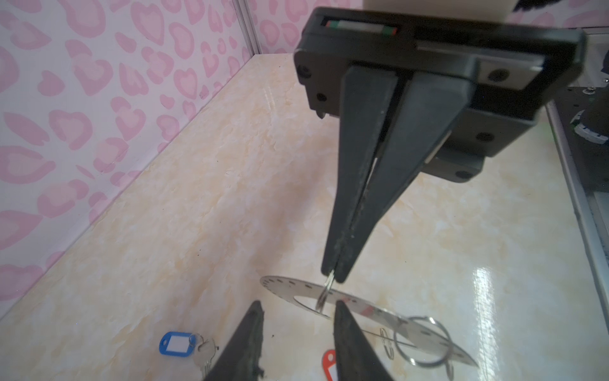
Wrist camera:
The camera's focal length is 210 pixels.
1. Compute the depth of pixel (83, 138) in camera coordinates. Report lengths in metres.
0.405m
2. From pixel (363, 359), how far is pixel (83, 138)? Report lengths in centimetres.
56.2cm
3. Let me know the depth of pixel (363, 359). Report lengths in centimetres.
6.2cm
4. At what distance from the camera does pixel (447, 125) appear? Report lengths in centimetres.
7.2cm
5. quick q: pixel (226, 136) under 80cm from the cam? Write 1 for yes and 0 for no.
1
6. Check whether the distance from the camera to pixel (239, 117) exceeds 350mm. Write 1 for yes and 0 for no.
1
